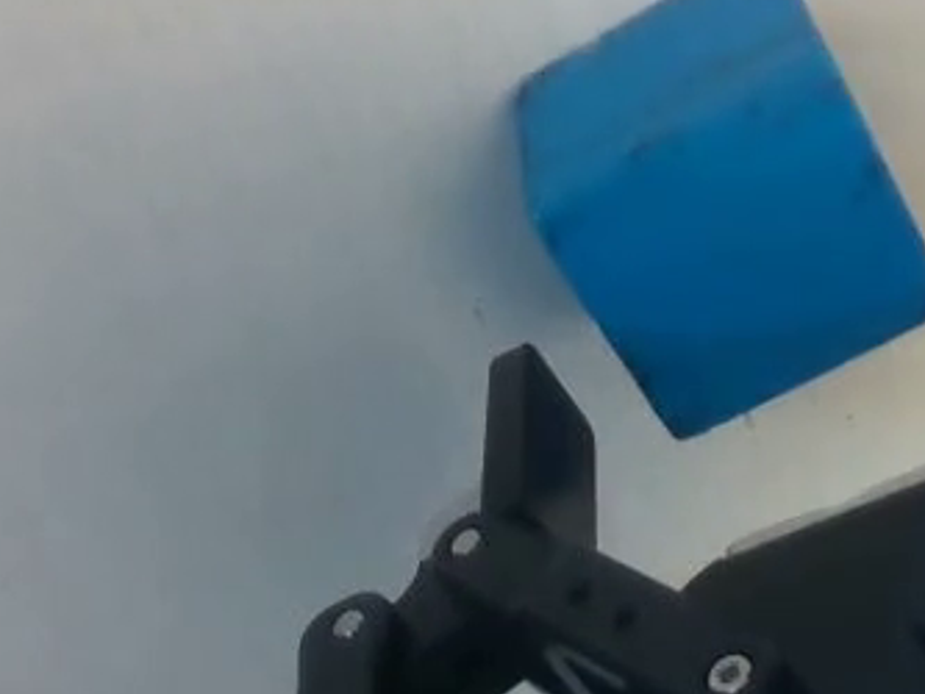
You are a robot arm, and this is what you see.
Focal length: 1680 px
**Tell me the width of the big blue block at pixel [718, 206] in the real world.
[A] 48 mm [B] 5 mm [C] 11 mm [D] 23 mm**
[A] 48 mm

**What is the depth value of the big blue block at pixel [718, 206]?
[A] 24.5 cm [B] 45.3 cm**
[A] 24.5 cm

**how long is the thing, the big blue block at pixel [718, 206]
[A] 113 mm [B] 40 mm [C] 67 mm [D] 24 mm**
[C] 67 mm

